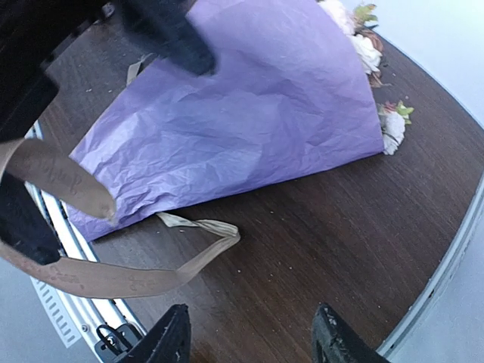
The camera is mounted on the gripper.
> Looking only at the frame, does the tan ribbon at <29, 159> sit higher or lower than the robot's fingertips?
higher
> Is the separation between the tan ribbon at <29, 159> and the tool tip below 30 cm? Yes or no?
yes
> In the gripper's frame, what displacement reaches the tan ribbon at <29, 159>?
left: 11.9 cm; up: 5.5 cm; forward: 3.7 cm
